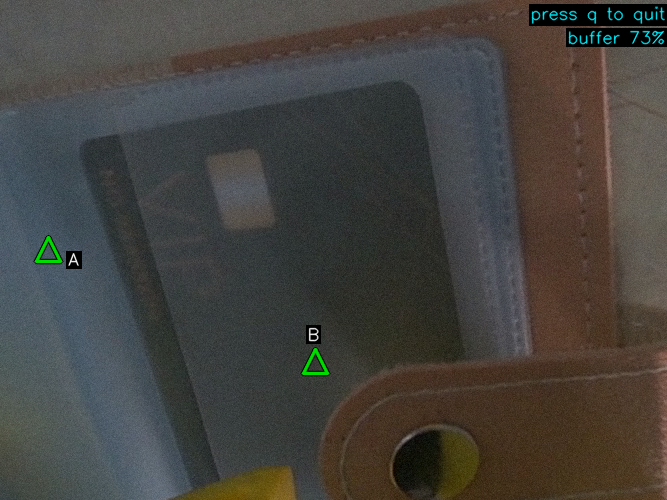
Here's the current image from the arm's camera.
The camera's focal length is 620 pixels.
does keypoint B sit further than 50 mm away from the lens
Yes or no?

Yes

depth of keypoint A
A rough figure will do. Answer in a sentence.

Judging by eye, keypoint A is 109 mm from the camera.

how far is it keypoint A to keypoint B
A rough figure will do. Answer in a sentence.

The segment joining keypoint A and keypoint B has a length of 50 mm.

